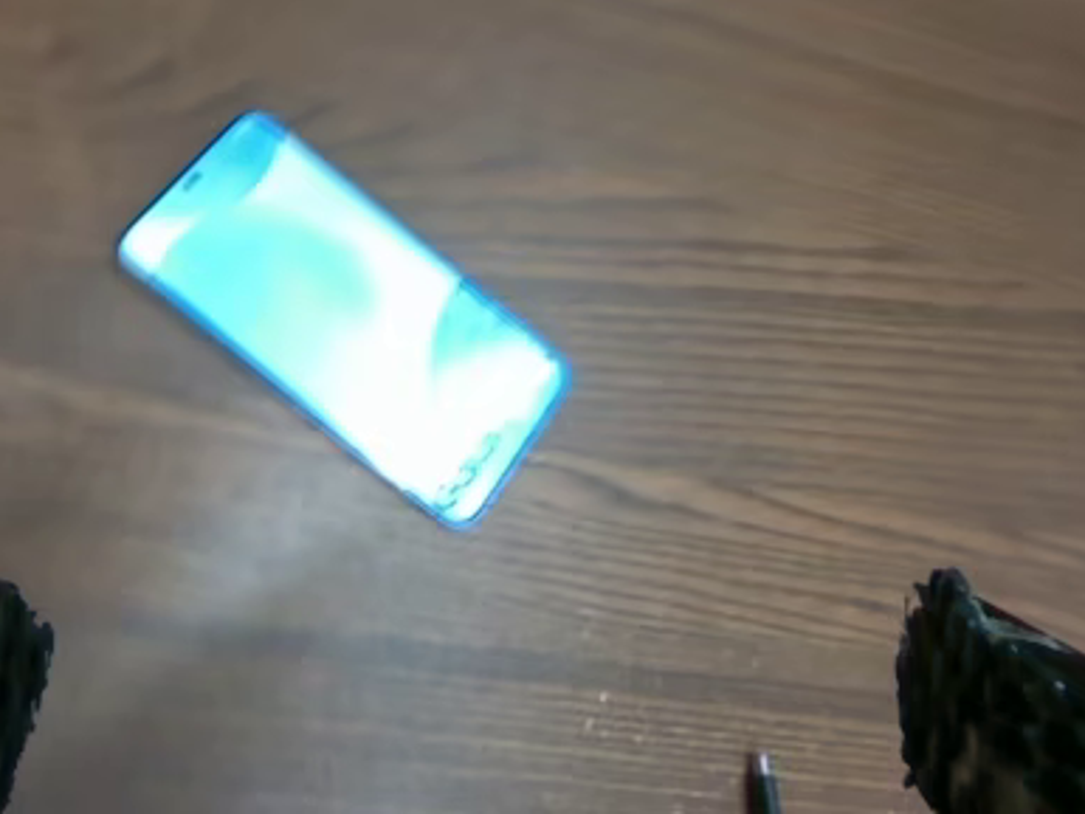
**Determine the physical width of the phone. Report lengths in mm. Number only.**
73

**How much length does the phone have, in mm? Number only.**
155

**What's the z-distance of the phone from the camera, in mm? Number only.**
322

